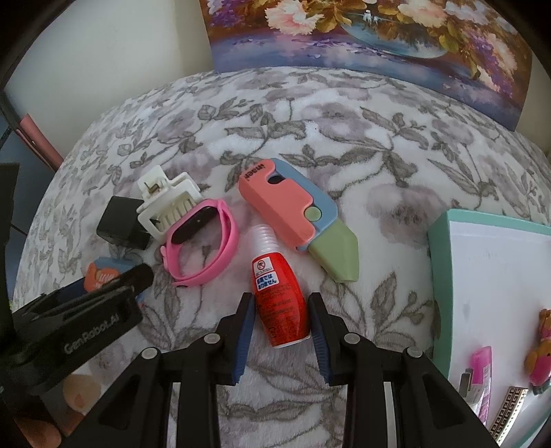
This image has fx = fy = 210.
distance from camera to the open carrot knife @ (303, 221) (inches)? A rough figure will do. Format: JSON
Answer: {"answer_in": 5}
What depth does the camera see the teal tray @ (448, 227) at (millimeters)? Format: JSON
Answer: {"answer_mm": 97}
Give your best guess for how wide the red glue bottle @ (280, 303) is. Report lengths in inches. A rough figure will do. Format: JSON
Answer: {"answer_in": 1}
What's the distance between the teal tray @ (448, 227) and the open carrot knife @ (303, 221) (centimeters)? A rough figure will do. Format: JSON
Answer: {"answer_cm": 9}
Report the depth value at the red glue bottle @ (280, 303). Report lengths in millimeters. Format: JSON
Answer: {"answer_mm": 106}
